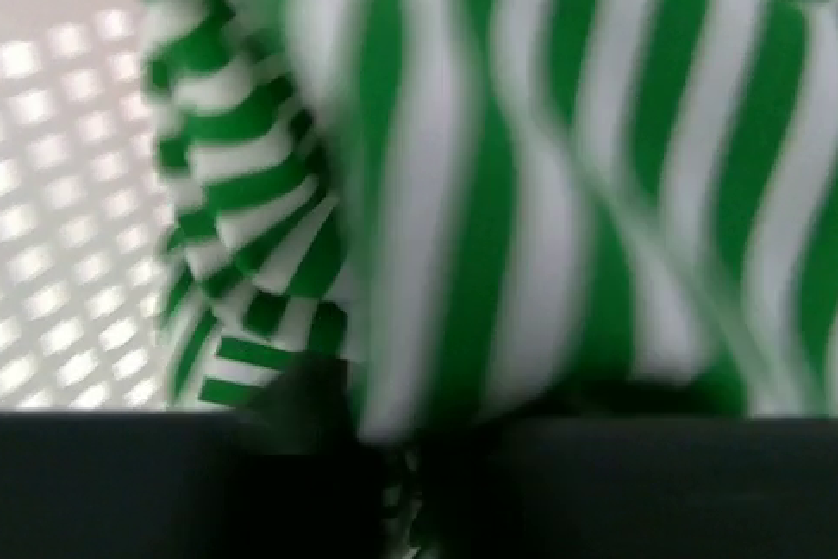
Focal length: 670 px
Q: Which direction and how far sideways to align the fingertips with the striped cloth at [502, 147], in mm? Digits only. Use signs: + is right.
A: +11
